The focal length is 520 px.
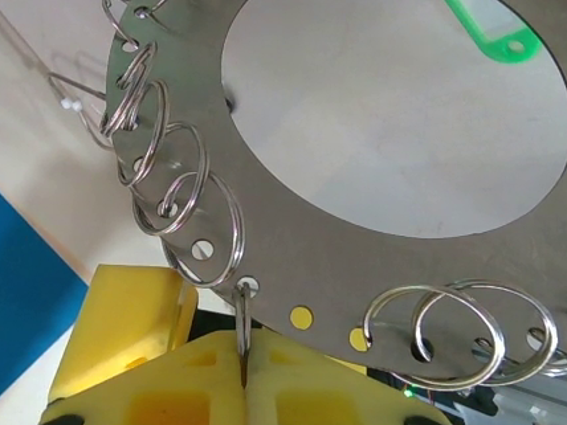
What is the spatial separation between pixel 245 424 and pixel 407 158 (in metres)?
0.218

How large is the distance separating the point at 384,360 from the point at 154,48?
8.9cm

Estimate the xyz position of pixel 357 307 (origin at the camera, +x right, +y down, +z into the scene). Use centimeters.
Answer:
(1.5, 1.9, 10.8)

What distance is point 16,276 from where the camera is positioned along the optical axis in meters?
0.579

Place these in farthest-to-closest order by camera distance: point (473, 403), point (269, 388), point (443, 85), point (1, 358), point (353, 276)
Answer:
point (1, 358) → point (473, 403) → point (443, 85) → point (353, 276) → point (269, 388)

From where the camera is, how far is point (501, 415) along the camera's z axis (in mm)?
410

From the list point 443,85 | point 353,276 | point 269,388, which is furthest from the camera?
point 443,85

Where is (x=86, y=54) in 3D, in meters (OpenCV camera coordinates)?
(-0.178, -0.143, 0.449)

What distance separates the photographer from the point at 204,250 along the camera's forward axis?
0.354ft

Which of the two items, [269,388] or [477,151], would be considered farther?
[477,151]

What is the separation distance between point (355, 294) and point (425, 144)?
15.8 centimetres

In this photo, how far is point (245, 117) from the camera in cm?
34.2

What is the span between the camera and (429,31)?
0.201m

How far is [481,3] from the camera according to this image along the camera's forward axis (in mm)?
178

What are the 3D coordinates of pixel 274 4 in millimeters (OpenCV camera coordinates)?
(-4, -100, 244)

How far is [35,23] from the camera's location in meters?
0.479

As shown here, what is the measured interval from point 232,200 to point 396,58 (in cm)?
14.2

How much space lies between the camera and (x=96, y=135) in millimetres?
612

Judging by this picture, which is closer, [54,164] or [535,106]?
[535,106]

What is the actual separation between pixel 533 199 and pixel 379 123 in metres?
0.076

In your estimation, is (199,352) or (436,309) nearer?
(199,352)

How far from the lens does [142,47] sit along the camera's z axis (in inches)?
4.92

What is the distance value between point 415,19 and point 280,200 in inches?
4.90
